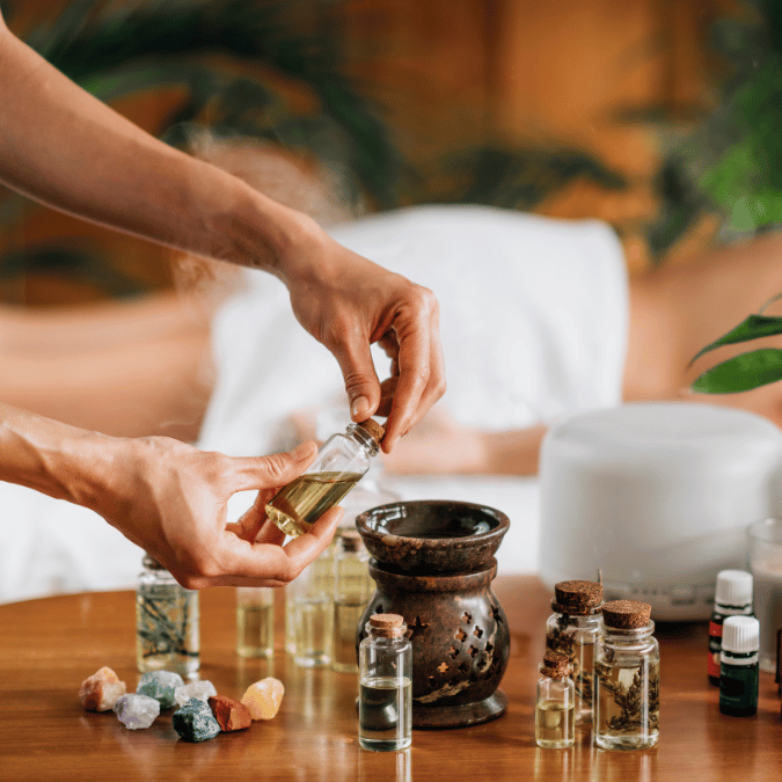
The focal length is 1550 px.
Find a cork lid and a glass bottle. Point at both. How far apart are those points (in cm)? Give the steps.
Cork lid: pixel (577, 598), depth: about 88.3 cm
Glass bottle: pixel (627, 678), depth: about 84.4 cm
Gap in the image plane: about 4.5 cm
Depth gap = 88.3 - 84.4 = 3.9 cm
Straight-line distance = sqrt(gap in the image plane^2 + depth gap^2) = sqrt(4.5^2 + 3.9^2) = 6.0 cm
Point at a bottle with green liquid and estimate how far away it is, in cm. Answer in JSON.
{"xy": [326, 477], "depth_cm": 89.5}
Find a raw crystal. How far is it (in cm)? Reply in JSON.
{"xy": [101, 691], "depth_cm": 90.3}
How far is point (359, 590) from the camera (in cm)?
100.2
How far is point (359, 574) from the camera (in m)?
1.004
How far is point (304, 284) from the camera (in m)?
1.013
